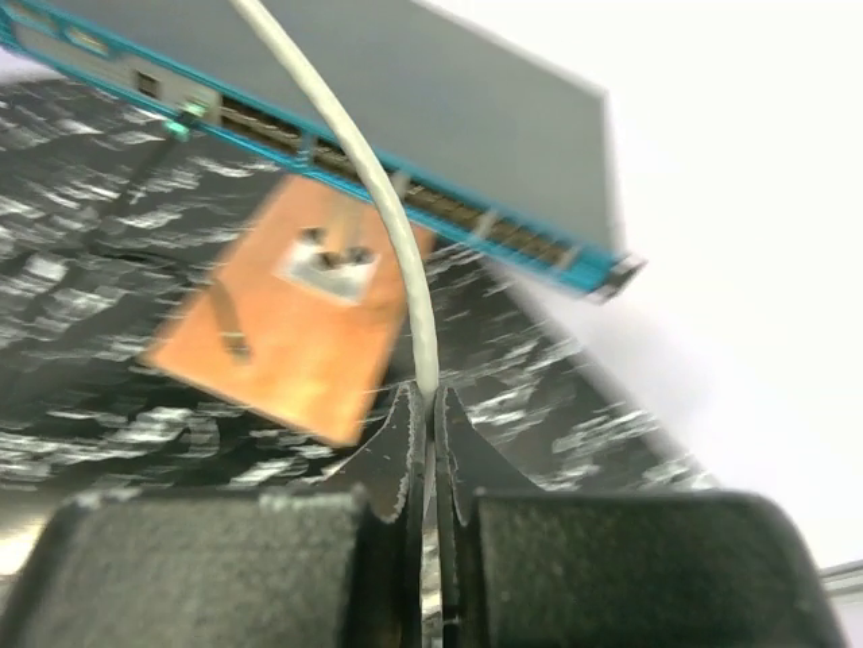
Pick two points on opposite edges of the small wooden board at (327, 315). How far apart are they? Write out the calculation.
Real size ≈ 22.9 cm
Edges: (217, 268), (394, 344)
Size in pixels = √((394 - 217)² + (344 - 268)²) = 193 px
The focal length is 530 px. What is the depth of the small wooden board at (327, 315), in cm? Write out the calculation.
Depth = focal length × real size / size in pixels = 530 × 22.9 / 193 = 62.9 cm
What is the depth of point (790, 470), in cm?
64.5
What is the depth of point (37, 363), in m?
0.497
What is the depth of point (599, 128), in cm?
49.8
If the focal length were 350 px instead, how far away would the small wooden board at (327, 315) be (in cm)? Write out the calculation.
Depth = focal length × real size / size in pixels = 350 × 22.9 / 193 = 41.5 cm
